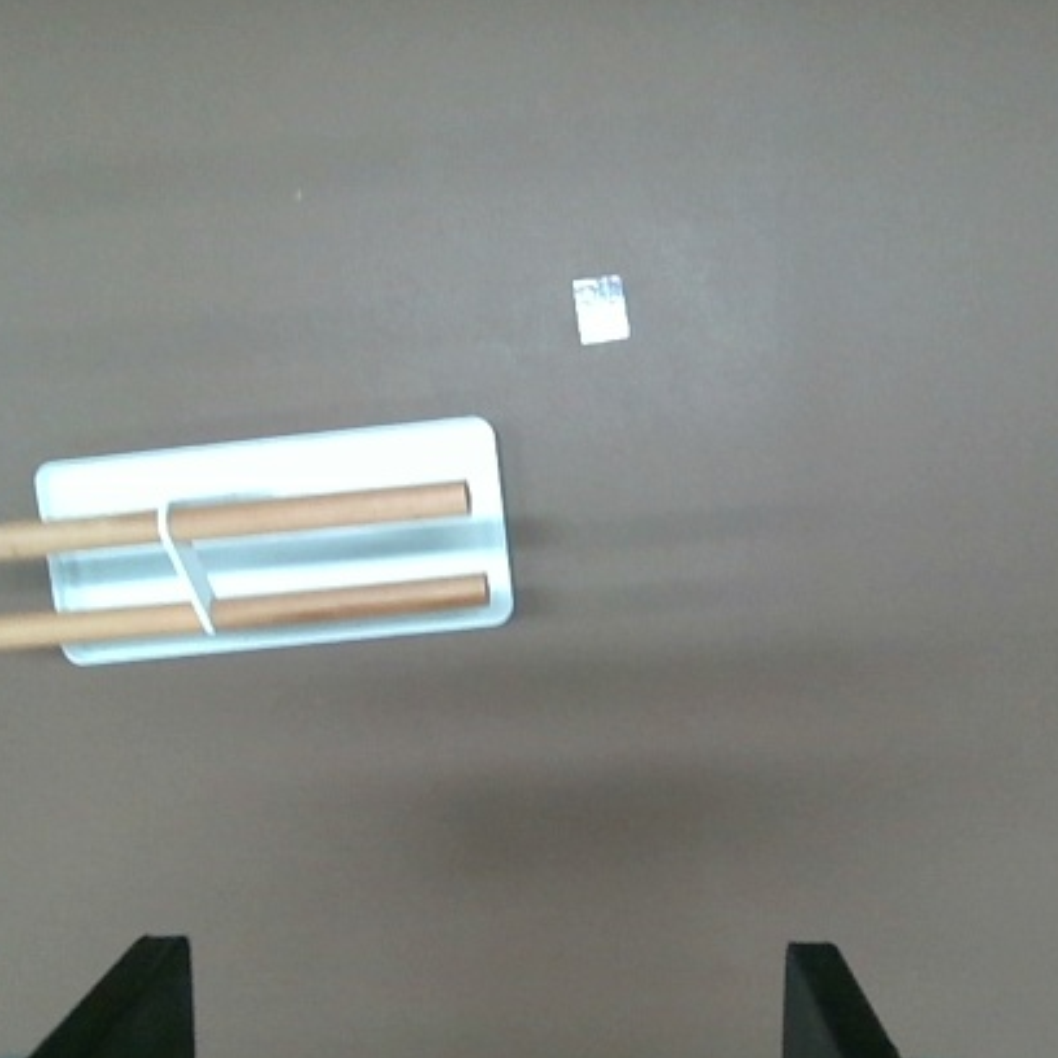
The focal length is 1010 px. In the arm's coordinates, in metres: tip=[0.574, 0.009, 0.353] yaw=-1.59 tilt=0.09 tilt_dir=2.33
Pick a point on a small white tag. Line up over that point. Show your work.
Small white tag: pixel (600, 307)
Going straight down, the gripper lands at: (579, 597)
Offset right in the picture ≈ 0.012 m
Offset up in the picture ≈ 0.146 m
Picture right, in the arm's axes = (cos(yaw), sin(yaw)) = (cos(-1.59), sin(-1.59)) = (-0.019, -1.000)
Picture up, in the arm's axes = (-sin(yaw), cos(yaw)) = (1.000, -0.019)
Move = offset right × picture right + offset up × picture up = 0.012 × (-0.019, -1.000) + 0.146 × (1.000, -0.019) = (0.146, -0.015) m
New position = tip + move = (0.574, 0.009) + (0.146, -0.015) = (0.720, -0.006) m
Distance to move = √(0.146² + (-0.015)²) = 0.147 m
Lined up before moving (within 0.02 m)? 0.147 ≥ 0.02, so no
